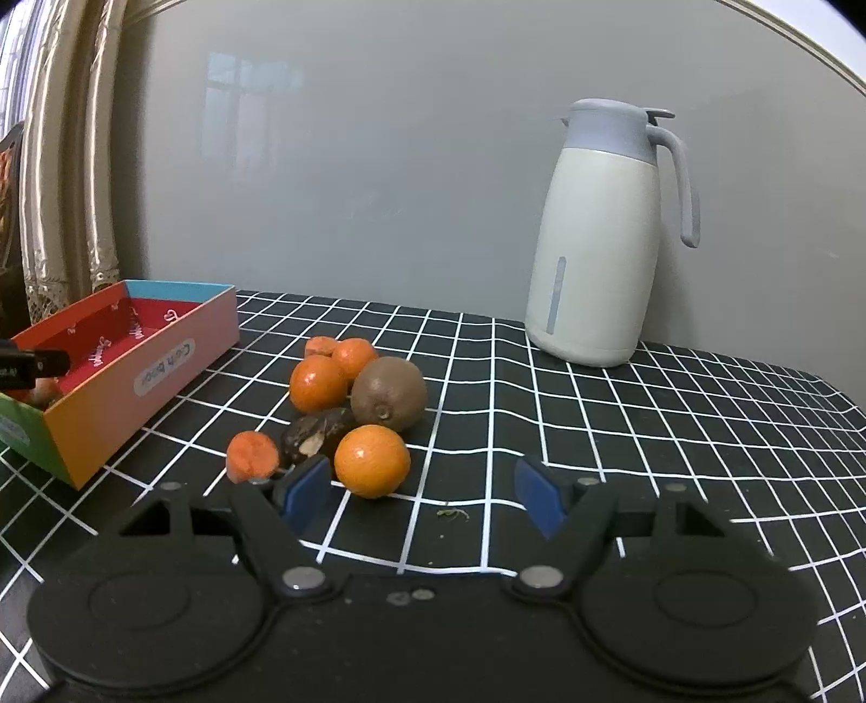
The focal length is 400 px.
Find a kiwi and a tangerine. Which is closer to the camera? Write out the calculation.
Kiwi: pixel (389, 393), depth ≈ 25.1 cm
Tangerine: pixel (371, 459), depth ≈ 19.9 cm
Compare the depths: 19.9 < 25.1
Closer: tangerine
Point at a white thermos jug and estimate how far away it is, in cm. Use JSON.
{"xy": [596, 252], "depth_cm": 34.0}
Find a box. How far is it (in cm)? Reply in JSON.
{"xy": [161, 350], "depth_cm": 25.5}
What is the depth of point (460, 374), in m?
0.36
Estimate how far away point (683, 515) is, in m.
0.07
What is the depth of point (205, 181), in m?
0.52
